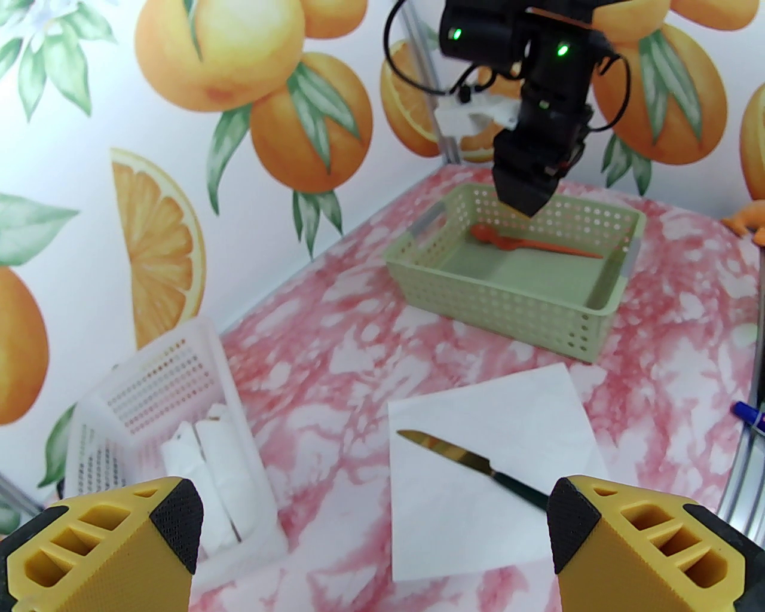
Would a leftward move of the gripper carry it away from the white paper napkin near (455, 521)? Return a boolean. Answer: True
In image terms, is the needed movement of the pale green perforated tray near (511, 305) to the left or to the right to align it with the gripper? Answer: Left.
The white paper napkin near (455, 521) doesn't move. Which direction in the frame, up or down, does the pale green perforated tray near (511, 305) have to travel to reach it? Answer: Down.
